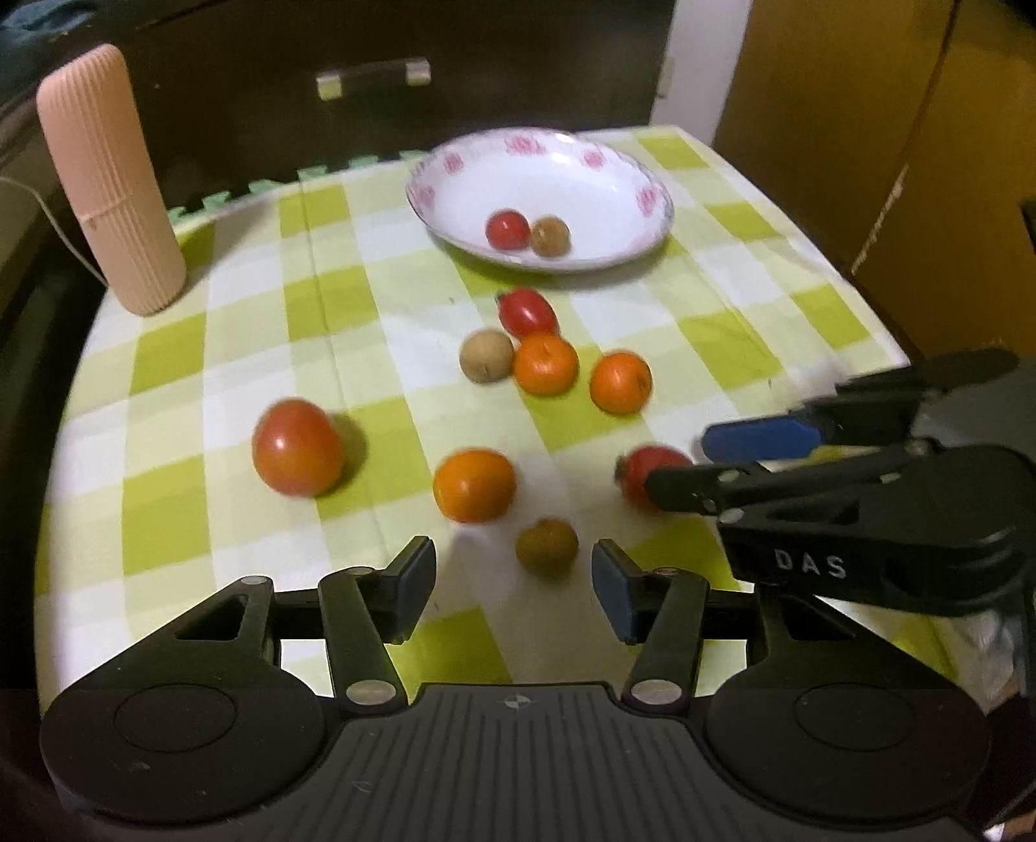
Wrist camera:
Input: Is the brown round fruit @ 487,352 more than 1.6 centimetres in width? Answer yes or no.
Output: yes
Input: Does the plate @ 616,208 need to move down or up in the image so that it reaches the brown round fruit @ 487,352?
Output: down
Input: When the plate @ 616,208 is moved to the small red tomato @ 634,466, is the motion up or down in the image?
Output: down
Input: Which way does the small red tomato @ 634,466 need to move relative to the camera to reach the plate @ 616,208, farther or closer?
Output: farther
